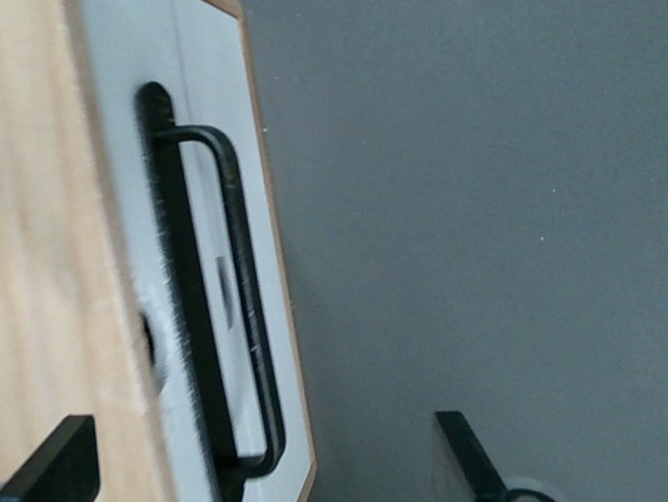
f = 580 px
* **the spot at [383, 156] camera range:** 39.0 centimeters
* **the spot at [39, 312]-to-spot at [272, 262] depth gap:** 18.1 centimeters
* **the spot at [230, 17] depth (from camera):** 36.6 centimeters
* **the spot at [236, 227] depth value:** 24.8 centimeters
